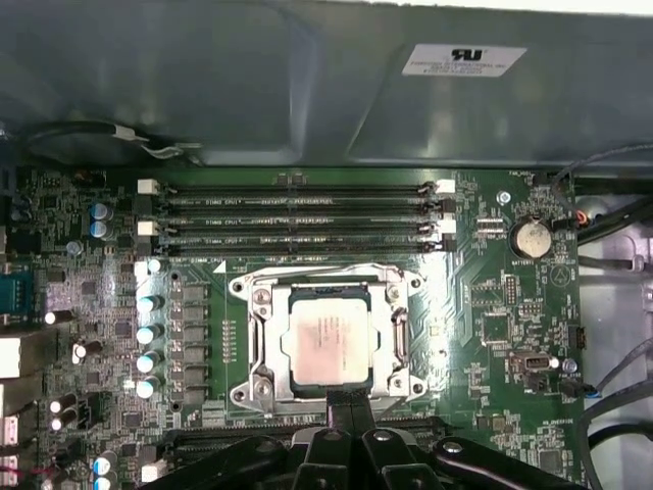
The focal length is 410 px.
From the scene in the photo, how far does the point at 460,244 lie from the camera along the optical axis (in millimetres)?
222

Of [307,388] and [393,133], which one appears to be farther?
[307,388]

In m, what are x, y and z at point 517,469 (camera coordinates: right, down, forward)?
(0.047, 0.053, 0.097)

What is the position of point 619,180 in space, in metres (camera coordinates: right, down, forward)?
(0.184, -0.043, 0.249)

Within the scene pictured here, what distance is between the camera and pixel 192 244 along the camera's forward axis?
0.21 metres

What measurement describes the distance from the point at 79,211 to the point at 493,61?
19.9 centimetres

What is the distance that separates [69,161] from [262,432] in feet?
0.53

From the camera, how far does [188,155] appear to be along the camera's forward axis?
0.664 ft

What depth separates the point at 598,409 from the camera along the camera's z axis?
7.91 inches

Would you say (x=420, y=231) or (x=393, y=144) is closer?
(x=393, y=144)

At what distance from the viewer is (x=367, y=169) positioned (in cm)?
21.7

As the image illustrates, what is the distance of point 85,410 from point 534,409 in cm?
23.4

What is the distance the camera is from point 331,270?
8.35 inches

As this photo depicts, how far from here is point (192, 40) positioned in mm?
101

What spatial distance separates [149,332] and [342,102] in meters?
0.14

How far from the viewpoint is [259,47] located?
0.346 ft

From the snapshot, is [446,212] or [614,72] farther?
[446,212]
